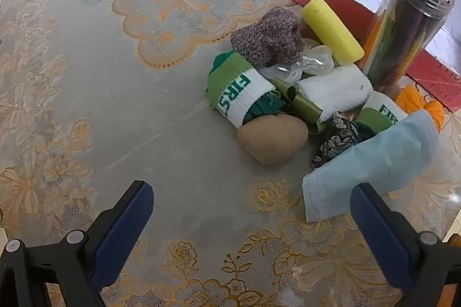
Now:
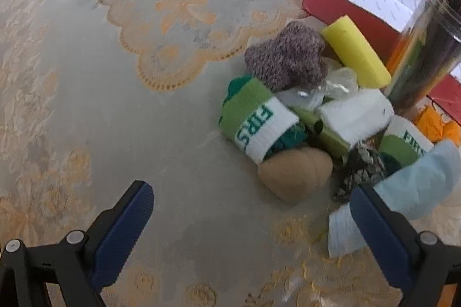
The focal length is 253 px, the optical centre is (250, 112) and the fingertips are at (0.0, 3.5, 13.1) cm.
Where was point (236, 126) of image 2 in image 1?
[219, 94]
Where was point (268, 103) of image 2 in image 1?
[246, 73]
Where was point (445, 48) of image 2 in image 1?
[415, 24]
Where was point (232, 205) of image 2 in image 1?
[214, 166]
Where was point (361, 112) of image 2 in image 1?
[339, 86]
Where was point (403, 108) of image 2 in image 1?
[383, 86]
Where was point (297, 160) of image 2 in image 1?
[272, 124]
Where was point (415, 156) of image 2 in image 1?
[389, 125]
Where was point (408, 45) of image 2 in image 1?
[380, 24]
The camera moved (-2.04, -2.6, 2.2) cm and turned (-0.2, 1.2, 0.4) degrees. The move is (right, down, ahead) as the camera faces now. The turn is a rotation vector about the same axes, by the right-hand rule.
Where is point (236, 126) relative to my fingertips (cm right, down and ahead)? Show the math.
Same point in image 1: (219, 94)
Lens distortion: small
Without the rotation = (219, 94) rotated by (0.2, -1.2, -0.4) degrees = (213, 93)
Disparity in y = 93 - 126 = -33 px
Pixels from centre = 93 - 112 = -19 px
Depth = (focal length * move down - pixels from centre * move ahead) / disparity = (253 * (-2.6) - (-19) * 2.2) / (-33) = (-657.8 - (-41.8)) / (-33) = -616 / (-33) = 18.7 cm
Right of the camera = (x - centre x) * depth / focal length = (236 - 250) * 18.7 / 253 = -1.0 cm
Down from the camera = (y - centre y) * depth / focal length = (126 - 112) * 18.7 / 253 = 1.0 cm
From the fingertips = (right, down, depth) - fingertips = (-1.0, 1.0, 18.7) - (0.0, 3.5, 13.1) = (-1.0, -2.5, 5.6) cm
Would closing now pinch that exact spot? no
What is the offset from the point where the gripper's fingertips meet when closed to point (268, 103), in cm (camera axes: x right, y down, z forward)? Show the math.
Same point in image 1: (246, 73)
Lens distortion: small
Without the rotation = (246, 73) rotated by (0.2, -1.2, -0.4) degrees = (240, 72)
Disparity in y = 72 - 103 = -31 px
Pixels from centre = 72 - 112 = -40 px
Depth = (focal length * move down - pixels from centre * move ahead) / disparity = (253 * (-2.6) - (-40) * 2.2) / (-31) = (-657.8 - (-88)) / (-31) = -569.8 / (-31) = 18.4 cm
Right of the camera = (x - centre x) * depth / focal length = (268 - 250) * 18.4 / 253 = 1.3 cm
Down from the camera = (y - centre y) * depth / focal length = (103 - 112) * 18.4 / 253 = -0.7 cm
From the fingertips = (right, down, depth) - fingertips = (1.3, -0.7, 18.4) - (0.0, 3.5, 13.1) = (1.3, -4.2, 5.3) cm
Would closing now pinch that exact spot? no
